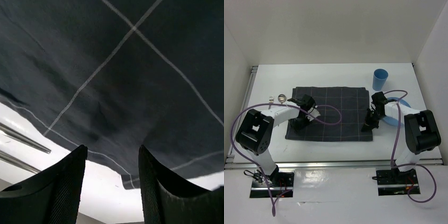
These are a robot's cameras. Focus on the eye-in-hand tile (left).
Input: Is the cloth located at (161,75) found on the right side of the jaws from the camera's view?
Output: Yep.
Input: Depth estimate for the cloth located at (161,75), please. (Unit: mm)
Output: 102 mm.
